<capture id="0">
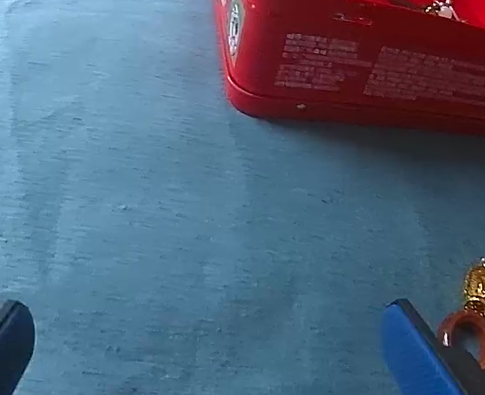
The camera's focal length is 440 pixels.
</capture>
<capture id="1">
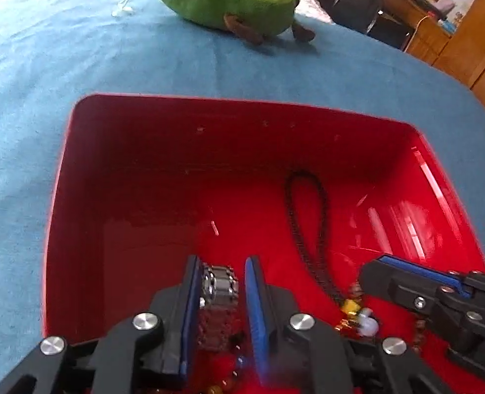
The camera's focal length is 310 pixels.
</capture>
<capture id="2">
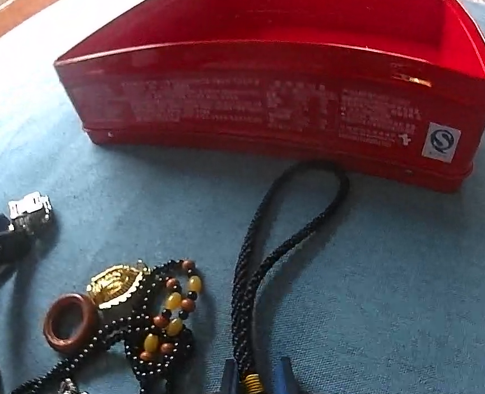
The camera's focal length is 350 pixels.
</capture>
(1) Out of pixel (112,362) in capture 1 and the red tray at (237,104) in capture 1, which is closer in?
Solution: Pixel (112,362) in capture 1
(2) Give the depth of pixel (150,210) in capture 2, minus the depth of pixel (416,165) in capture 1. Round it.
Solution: -5 cm
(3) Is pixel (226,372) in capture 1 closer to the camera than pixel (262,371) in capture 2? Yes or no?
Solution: No
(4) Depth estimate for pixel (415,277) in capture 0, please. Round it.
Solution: 17 cm
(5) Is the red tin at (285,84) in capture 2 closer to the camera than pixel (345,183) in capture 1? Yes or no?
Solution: Yes
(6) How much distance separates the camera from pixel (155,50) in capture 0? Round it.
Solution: 22 cm
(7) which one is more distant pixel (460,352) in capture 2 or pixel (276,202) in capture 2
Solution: Pixel (276,202) in capture 2
